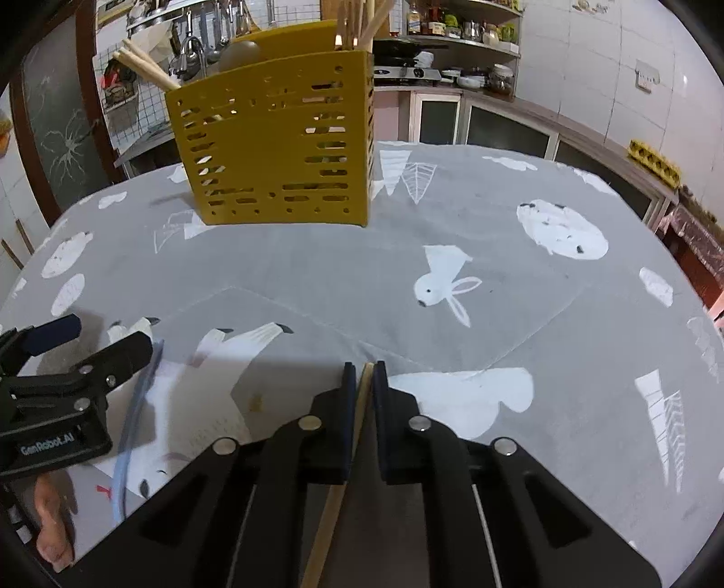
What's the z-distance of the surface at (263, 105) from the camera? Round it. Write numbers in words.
fourteen centimetres
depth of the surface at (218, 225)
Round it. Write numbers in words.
twenty-one centimetres
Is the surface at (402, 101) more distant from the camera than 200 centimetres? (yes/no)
no
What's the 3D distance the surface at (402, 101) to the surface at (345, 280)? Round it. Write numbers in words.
one hundred twenty-two centimetres
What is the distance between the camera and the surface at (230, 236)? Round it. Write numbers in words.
twenty centimetres
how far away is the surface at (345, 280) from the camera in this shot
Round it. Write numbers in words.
seventeen centimetres
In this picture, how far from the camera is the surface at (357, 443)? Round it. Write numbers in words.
eleven centimetres
